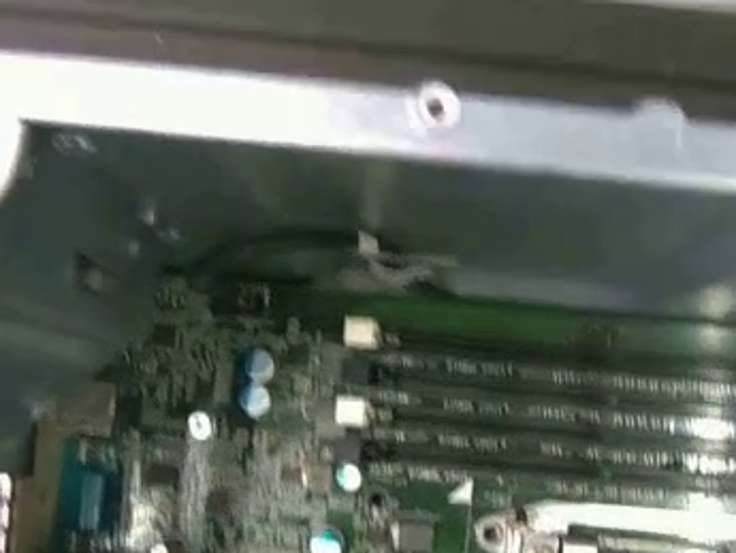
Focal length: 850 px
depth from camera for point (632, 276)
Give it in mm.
Point (632, 276) sits about 196 millimeters away.
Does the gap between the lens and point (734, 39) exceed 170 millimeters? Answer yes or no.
No
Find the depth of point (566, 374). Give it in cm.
Approximately 23.3 centimeters.
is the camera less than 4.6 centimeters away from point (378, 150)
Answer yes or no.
No
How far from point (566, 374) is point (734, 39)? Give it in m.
It's about 0.154 meters.
